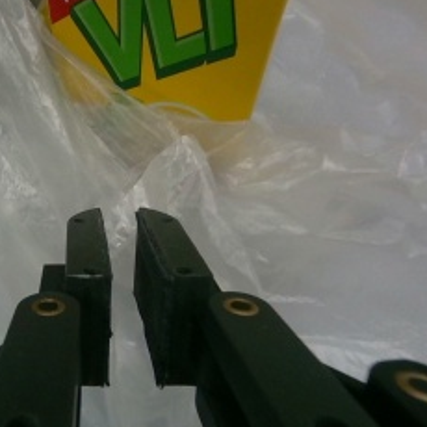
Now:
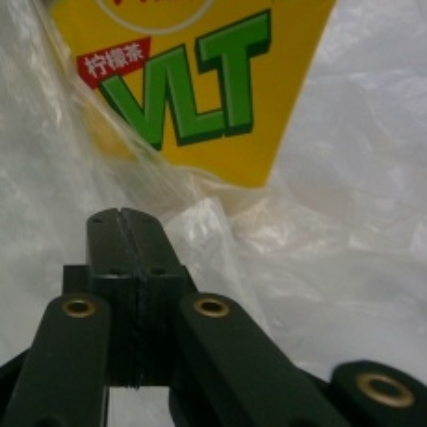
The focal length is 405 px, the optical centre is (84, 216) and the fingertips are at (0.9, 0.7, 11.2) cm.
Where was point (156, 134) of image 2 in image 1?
[134, 66]
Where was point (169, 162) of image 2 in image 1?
[145, 103]
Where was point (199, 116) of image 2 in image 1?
[179, 40]
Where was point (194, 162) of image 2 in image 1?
[173, 96]
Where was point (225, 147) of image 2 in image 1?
[207, 74]
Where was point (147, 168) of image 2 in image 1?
[122, 112]
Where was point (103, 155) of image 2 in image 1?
[76, 99]
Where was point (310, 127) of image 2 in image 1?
[296, 67]
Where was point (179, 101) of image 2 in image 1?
[157, 24]
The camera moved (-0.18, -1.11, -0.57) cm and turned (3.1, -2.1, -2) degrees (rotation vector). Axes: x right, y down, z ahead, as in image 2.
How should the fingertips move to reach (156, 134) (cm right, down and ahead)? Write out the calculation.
Same point in image 1: (134, 66)
Lens distortion: small
Corrected for the turn = (134, 66) rotated by (-3.1, 2.1, 2) degrees = (153, 92)
Disparity in y = 92 - 134 = -42 px
Pixels from centre = 92 - 216 = -124 px
Depth = (focal length × move down - pixels from centre × move ahead) / disparity = (405 × (-1.11) - (-124) × (-0.57)) / (-42) = (-449.55 - 70.68) / (-42) = -520.23 / (-42) = 12.4 cm
Right of the camera = (x - centre x) × depth / focal length = (156 - 84) × 12.4 / 405 = 2.2 cm
Down from the camera = (y - centre y) × depth / focal length = (134 - 216) × 12.4 / 405 = -2.5 cm
From the fingertips = (right, down, depth) - fingertips = (2.2, -2.5, 12.4) - (0.9, 0.7, 11.2) = (1.3, -3.2, 1.2) cm
If I closed now, would that point be between the fingertips? no
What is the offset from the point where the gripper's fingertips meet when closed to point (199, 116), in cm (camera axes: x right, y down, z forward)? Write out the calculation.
Same point in image 1: (179, 40)
Lens distortion: small
Corrected for the turn = (179, 40) rotated by (-3.1, 2.1, 2) degrees = (198, 68)
Disparity in y = 68 - 116 = -48 px
Pixels from centre = 68 - 216 = -148 px
Depth = (focal length × move down - pixels from centre × move ahead) / disparity = (405 × (-1.11) - (-148) × (-0.57)) / (-48) = (-449.55 - 84.36) / (-48) = -533.91 / (-48) = 11.1 cm
Right of the camera = (x - centre x) × depth / focal length = (199 - 84) × 11.1 / 405 = 3.2 cm
Down from the camera = (y - centre y) × depth / focal length = (116 - 216) × 11.1 / 405 = -2.7 cm
From the fingertips = (right, down, depth) - fingertips = (3.2, -2.7, 11.1) - (0.9, 0.7, 11.2) = (2.3, -3.4, -0.1) cm
If I closed now, would that point be between the fingertips? no
